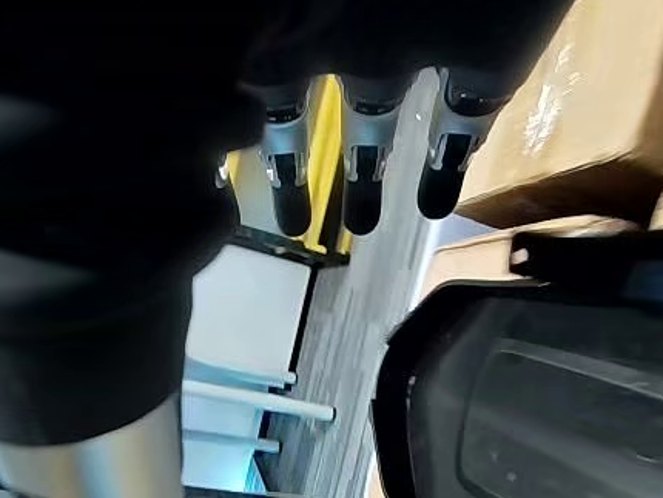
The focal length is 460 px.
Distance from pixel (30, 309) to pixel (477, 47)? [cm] Roughly 7.0 cm.
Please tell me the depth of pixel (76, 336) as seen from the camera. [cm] Pixel (76, 336) sits about 6.7 cm away.
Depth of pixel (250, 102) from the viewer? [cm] Maybe 6.8 cm.
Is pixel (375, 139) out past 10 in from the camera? No
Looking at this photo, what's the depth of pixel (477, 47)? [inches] 2.6 in.
